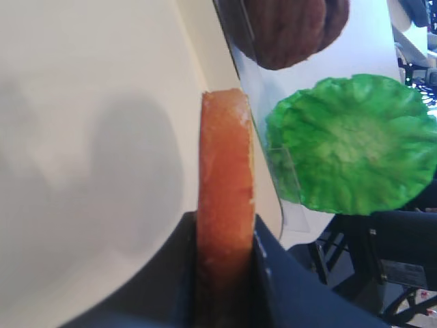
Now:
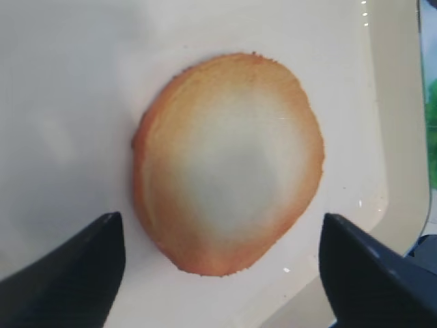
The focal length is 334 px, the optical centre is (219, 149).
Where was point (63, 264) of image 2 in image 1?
on the gripper
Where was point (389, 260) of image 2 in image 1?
on the gripper
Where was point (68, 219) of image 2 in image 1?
out of view
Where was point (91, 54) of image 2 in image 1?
out of view
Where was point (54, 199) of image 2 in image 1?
out of view
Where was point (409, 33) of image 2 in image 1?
[234, 78]
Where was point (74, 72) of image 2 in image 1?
out of view
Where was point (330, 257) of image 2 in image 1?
on the gripper
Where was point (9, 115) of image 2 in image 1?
out of view
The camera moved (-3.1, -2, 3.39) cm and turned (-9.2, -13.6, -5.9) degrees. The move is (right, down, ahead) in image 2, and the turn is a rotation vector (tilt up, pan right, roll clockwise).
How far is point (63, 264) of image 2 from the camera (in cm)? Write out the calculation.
Match in image 1: it moves with the camera, so can't triangulate
Estimated depth: about 8.3 cm
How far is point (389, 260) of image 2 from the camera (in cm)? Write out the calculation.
Match in image 1: it moves with the camera, so can't triangulate
Estimated depth: about 8.4 cm
